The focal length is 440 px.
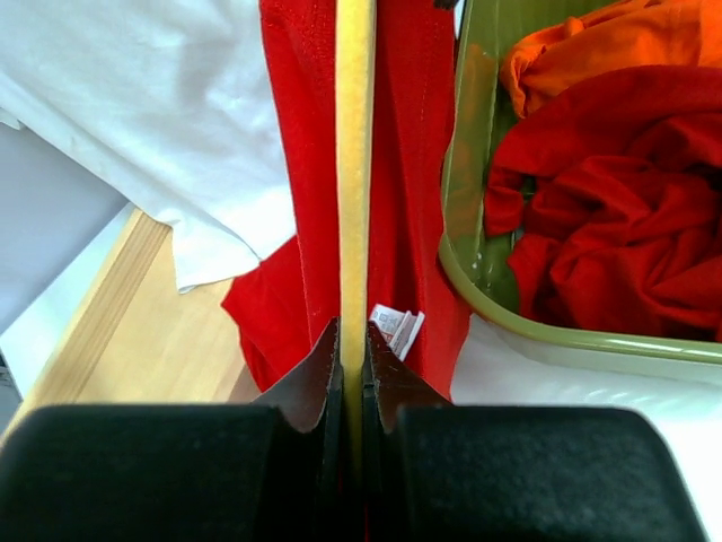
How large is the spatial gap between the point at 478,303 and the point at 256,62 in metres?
0.294

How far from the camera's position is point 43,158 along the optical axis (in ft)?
1.690

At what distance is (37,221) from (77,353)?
0.191 m

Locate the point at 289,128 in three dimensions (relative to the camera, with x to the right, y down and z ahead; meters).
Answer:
(-0.026, -0.051, 0.154)

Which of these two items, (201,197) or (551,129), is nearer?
(551,129)

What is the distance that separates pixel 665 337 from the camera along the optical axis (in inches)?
10.30

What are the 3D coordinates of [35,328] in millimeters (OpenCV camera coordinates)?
(-434, 70, 576)

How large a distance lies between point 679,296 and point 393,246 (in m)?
0.192

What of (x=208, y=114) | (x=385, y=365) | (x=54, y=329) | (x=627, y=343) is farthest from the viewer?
(x=54, y=329)

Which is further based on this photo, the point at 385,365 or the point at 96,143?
the point at 96,143

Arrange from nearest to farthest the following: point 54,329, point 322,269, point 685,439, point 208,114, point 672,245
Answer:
point 322,269, point 672,245, point 685,439, point 208,114, point 54,329

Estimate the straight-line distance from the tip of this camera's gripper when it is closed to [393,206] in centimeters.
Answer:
4.8

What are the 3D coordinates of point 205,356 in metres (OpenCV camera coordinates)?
(-0.166, 0.086, 0.463)

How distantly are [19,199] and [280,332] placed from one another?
39.8 centimetres

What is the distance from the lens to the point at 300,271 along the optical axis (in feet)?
1.247

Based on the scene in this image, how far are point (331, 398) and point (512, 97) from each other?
38.6 centimetres

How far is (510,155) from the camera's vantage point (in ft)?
1.147

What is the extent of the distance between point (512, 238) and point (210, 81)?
0.302 m

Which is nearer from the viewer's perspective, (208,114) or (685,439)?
(685,439)

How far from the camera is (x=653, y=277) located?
0.268m

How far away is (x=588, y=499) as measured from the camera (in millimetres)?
30

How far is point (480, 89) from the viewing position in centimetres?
34.7

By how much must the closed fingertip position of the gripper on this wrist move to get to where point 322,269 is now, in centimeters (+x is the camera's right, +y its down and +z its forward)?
(-1.4, -2.2, 2.2)

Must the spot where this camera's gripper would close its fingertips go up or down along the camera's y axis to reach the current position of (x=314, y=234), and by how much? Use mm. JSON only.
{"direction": "up", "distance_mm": 35}

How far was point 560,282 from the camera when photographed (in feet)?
0.985

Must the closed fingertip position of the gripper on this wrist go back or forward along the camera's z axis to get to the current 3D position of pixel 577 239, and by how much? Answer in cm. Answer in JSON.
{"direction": "forward", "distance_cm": 14.7}

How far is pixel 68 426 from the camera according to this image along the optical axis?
0.033m
